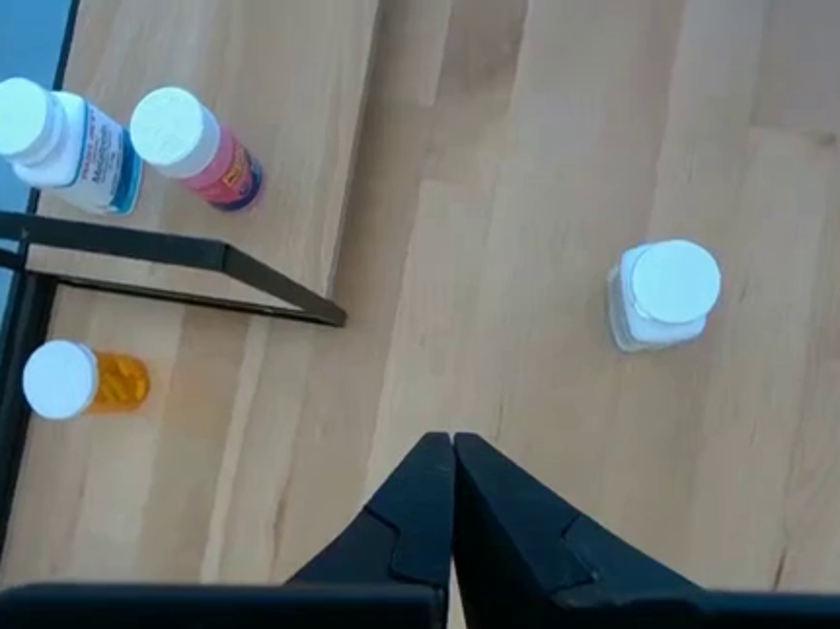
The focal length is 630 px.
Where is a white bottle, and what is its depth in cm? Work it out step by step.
Location: (65, 147)
Edges: (42, 188), (83, 99)
Apparent span = sqrt((83 - 42)^2 + (188 - 99)^2) = 98 px
Real span: about 5.0 cm
Depth = focal length * real span / apparent span = 630 * 5.0 / 98 = 32.1 cm
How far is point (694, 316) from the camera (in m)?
0.289
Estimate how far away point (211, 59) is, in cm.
38.4
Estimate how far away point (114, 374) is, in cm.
38.1
